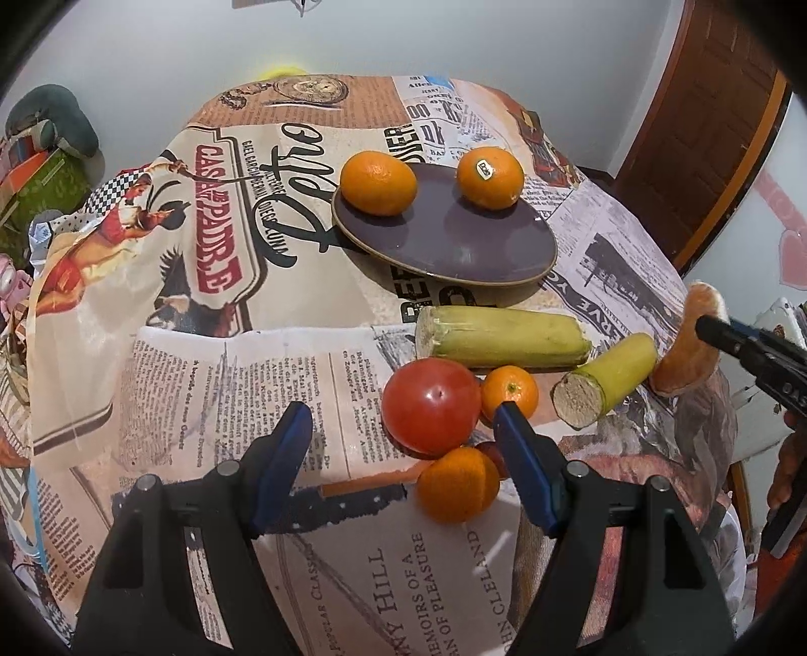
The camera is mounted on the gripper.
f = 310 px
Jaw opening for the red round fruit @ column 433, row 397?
1.8 inches
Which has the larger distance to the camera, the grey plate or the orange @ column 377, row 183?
the grey plate
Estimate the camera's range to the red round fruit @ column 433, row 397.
5.3 inches
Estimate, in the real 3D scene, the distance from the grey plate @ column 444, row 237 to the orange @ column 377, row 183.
2.8 inches
